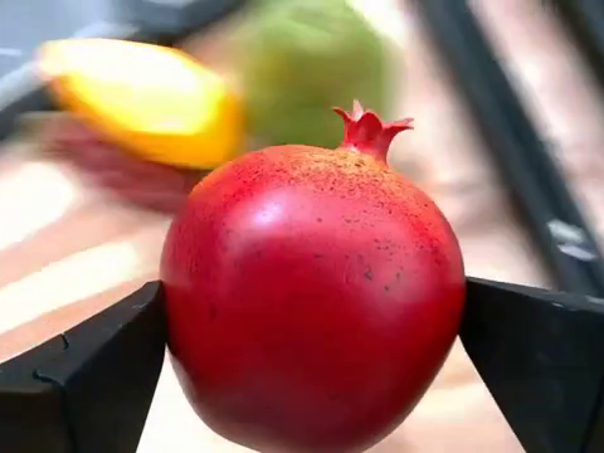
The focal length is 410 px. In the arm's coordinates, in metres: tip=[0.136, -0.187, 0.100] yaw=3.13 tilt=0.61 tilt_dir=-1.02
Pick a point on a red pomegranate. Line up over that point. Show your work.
Red pomegranate: pixel (315, 296)
Going straight down, the gripper lands at: (310, 295)
Error right in the picture: about 0.009 m
Error up in the picture: about 0.000 m
Picture right, in the arm's axes = (cos(yaw), sin(yaw)) = (cos(3.13), sin(3.13)) = (-1.000, 0.012)
Picture up, in the arm's axes = (-sin(yaw), cos(yaw)) = (-0.012, -1.000)
Move = error right * picture right + error up * picture up = 0.009 * (-1.000, 0.012) + 0.000 * (-0.012, -1.000) = (-0.009, 0.000) m
Target = tip + move = (0.136, -0.187) + (-0.009, 0.000) = (0.127, -0.187) m
Length of the move = sqrt((-0.009)^2 + 0.000^2) = 0.009 m
Lined up to begin with (within 0.02 m)? 0.009 < 0.02, so yes
